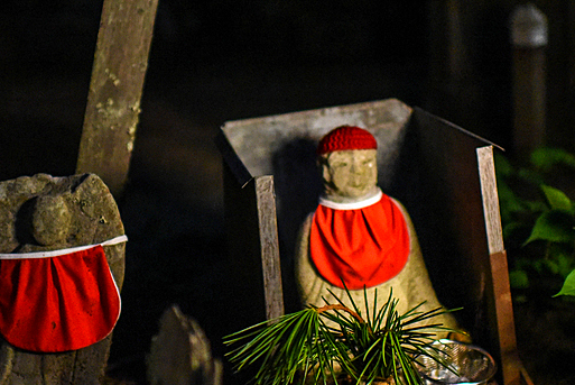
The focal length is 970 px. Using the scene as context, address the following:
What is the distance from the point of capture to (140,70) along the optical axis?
3616 millimetres

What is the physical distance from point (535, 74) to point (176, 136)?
2.76 metres

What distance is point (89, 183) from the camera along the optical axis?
297 cm

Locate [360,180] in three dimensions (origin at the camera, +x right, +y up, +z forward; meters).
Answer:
(0.24, 0.04, 3.16)

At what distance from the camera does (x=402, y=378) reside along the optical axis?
2829mm

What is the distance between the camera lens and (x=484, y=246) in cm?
301

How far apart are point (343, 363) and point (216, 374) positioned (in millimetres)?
914

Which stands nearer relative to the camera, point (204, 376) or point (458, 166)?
point (204, 376)

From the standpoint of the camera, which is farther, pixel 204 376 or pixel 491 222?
pixel 491 222

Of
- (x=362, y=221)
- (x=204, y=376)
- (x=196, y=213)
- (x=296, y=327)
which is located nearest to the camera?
(x=204, y=376)

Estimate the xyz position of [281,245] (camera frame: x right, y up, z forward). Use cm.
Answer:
(-2, -21, 377)

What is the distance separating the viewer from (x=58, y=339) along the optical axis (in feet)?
9.54

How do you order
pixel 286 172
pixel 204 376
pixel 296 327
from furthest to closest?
pixel 286 172 → pixel 296 327 → pixel 204 376

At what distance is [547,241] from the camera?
389 cm

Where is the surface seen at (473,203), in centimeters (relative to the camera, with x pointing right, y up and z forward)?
(60, -4, 311)

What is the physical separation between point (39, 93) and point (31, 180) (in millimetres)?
4976

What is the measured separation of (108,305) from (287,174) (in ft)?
3.47

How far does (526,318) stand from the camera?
12.1 ft

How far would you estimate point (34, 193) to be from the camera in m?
3.01

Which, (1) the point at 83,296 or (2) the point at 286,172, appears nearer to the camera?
(1) the point at 83,296

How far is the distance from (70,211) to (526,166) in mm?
2934

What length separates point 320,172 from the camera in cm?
349

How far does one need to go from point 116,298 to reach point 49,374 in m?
0.31
